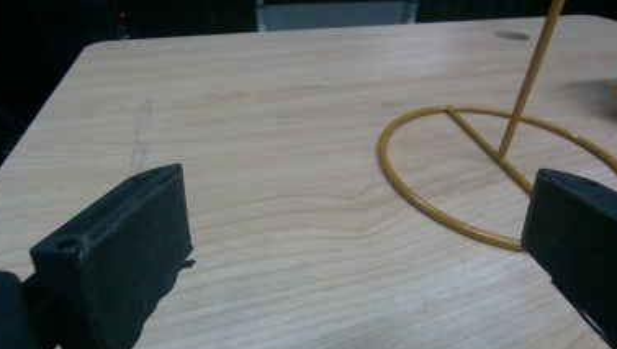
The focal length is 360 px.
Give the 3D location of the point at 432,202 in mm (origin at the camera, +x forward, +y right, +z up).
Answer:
(201, 71, -16)

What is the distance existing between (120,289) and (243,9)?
1.707m

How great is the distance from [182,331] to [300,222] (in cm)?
7.5

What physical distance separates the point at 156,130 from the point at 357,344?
8.34 inches

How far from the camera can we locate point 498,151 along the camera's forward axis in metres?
0.232

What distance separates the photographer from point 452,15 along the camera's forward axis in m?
2.249

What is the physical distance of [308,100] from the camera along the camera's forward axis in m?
0.311

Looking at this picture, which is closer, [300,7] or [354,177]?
[354,177]

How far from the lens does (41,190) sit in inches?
8.32

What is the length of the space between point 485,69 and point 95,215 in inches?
16.08

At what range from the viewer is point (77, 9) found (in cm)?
110.2

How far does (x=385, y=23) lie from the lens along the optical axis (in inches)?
70.31

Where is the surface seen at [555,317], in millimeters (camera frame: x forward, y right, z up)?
(143, 103, -59)

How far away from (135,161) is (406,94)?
23.2cm

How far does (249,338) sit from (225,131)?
165mm

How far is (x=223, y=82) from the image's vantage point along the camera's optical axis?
0.343 m

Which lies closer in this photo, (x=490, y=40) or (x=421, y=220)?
(x=421, y=220)

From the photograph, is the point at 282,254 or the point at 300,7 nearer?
the point at 282,254

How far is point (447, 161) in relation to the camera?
0.770 ft

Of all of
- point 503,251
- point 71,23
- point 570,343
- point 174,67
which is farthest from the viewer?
point 71,23

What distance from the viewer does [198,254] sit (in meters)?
0.172

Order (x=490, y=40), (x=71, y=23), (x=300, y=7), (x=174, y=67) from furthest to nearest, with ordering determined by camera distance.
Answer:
(x=300, y=7), (x=71, y=23), (x=490, y=40), (x=174, y=67)

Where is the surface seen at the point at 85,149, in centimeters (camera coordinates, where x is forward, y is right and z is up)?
(24.7, -15.1, 1.7)
